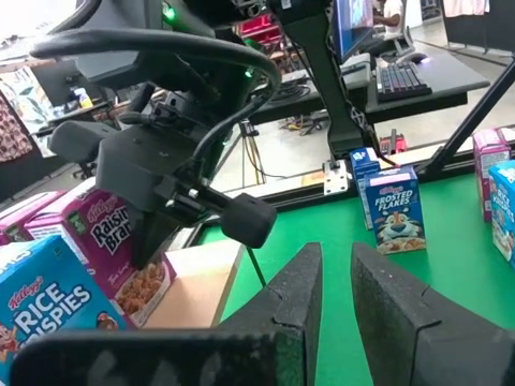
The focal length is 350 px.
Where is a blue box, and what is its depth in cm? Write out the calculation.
Pixel: (393, 197)
Edge pixels: (389, 169), (400, 251)
Size in the image = √((400 - 389)² + (251 - 169)²) = 83 px
True size ≈ 12.6 cm
Depth = focal length × true size / size in the image = 350 × 12.6 / 83 = 53.1 cm
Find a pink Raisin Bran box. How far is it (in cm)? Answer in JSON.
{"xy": [85, 216], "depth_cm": 28.3}
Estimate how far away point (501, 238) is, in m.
0.451
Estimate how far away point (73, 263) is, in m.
0.227
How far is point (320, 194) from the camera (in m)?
0.742
